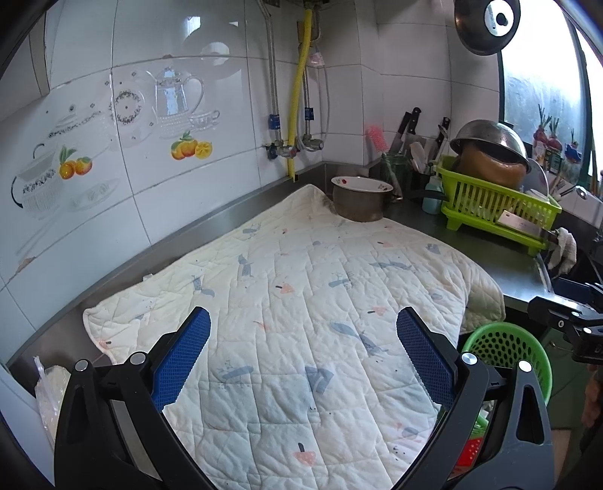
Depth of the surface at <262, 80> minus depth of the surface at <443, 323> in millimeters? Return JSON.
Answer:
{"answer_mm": 159}
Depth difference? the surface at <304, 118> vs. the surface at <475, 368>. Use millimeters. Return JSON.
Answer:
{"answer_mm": 564}
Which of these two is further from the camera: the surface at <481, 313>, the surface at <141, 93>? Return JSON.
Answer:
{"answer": "surface at <481, 313>"}
